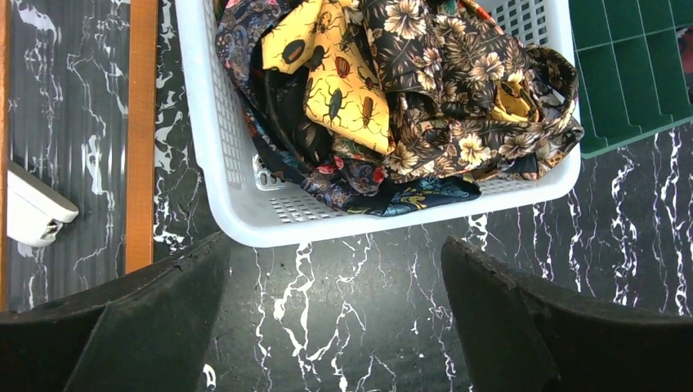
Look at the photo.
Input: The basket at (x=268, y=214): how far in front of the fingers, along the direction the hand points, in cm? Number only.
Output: 9.0
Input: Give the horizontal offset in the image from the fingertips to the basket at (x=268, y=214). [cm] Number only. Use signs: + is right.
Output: -5.5
